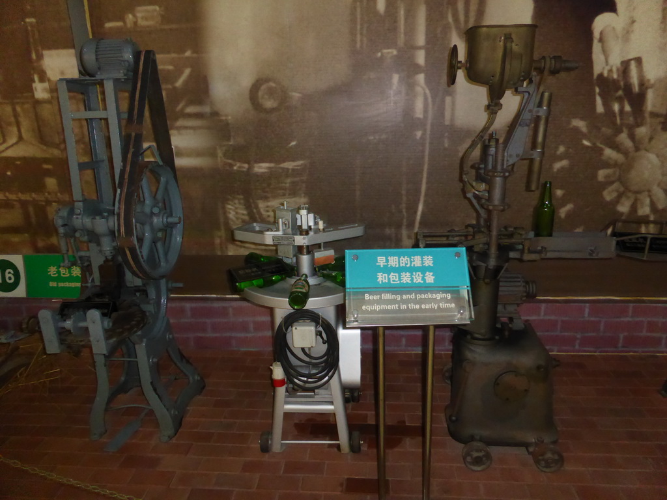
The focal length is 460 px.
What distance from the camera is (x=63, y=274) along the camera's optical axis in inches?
139

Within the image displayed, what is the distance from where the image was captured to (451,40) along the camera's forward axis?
289 cm

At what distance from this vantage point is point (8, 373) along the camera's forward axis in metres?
3.08

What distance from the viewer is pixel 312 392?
8.58ft

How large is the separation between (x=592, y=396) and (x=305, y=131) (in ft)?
8.31

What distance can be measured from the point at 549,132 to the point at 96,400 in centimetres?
324

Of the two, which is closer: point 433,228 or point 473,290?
point 473,290

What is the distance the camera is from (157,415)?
259 centimetres

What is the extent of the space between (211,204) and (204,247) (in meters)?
0.34

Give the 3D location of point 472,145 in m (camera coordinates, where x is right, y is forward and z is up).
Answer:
(0.73, 2.39, 0.55)

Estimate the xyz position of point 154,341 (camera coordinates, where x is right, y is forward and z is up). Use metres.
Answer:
(-1.03, 2.63, -0.53)

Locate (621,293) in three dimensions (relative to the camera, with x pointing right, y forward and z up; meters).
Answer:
(2.07, 3.28, -0.31)

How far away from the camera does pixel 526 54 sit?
2256 mm

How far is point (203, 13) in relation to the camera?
2.97 m

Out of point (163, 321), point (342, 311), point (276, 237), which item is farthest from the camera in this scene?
point (342, 311)

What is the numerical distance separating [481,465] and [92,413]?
2.17m

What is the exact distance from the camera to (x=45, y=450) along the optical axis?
254 centimetres

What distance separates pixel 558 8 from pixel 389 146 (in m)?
1.29

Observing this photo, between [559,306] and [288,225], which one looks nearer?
[288,225]

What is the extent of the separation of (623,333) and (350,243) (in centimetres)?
210

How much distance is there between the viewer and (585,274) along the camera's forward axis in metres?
3.26

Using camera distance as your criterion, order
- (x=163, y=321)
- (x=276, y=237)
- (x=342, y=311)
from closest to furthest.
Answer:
(x=276, y=237) → (x=163, y=321) → (x=342, y=311)

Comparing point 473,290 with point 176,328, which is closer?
point 473,290
